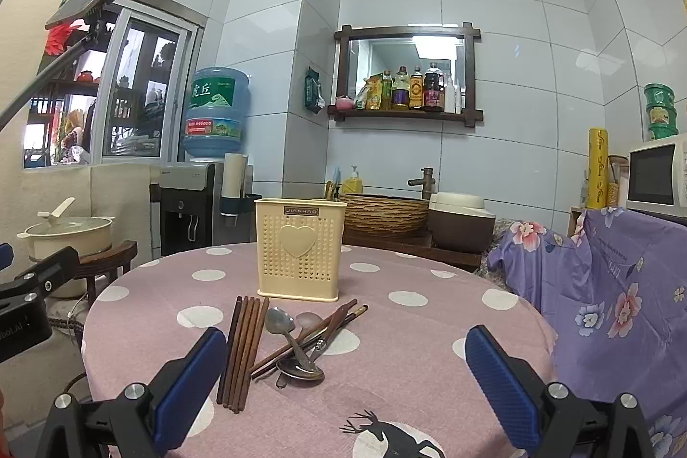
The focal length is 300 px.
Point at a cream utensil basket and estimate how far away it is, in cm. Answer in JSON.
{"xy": [301, 248], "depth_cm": 45.6}
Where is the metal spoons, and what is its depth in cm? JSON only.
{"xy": [292, 351], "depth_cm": 30.7}
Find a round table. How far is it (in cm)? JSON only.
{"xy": [297, 438], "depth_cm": 19.1}
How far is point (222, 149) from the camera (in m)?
1.11
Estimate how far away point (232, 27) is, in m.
1.18
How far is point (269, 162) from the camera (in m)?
1.21
